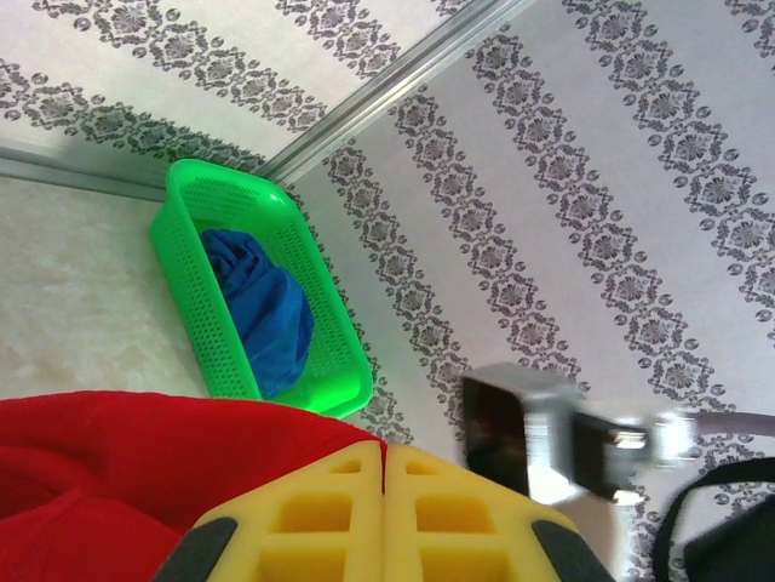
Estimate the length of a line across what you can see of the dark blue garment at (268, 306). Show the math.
Real size ~ 22.3 cm
Endpoints: (239, 233), (297, 379)
Size in pixels = sqrt((297 - 239)**2 + (379 - 233)**2) = 157 px
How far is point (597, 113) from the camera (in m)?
0.600
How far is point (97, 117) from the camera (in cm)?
53.9
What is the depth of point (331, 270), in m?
0.782
